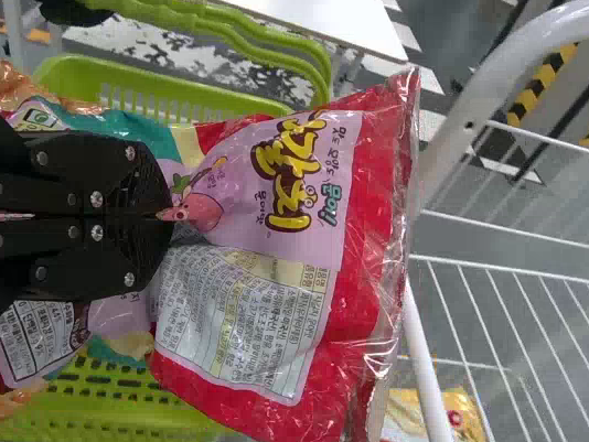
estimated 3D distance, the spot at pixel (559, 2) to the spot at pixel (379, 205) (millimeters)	2990
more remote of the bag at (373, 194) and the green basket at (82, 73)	green basket
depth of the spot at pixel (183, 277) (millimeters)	173
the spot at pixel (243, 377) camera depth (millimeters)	161
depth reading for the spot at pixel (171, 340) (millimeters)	169
